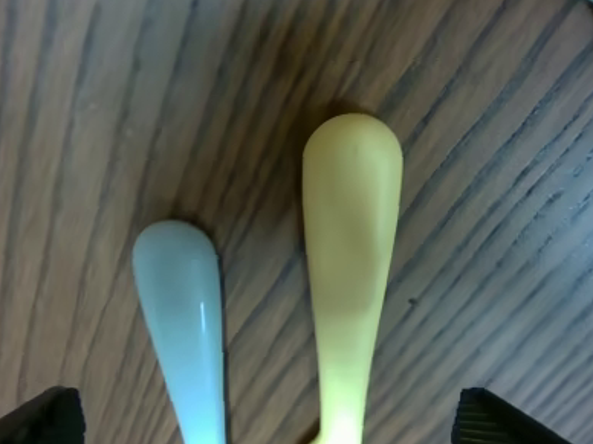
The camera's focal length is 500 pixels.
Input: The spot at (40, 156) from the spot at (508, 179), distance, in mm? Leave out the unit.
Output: 115
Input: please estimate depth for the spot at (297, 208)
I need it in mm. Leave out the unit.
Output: 125
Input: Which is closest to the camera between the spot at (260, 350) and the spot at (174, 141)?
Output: spot at (174, 141)
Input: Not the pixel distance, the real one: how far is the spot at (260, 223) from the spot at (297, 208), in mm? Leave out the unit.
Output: 10
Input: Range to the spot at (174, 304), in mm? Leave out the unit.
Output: 130
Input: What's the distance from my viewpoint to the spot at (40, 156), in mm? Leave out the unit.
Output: 123
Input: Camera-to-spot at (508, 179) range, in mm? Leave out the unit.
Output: 119
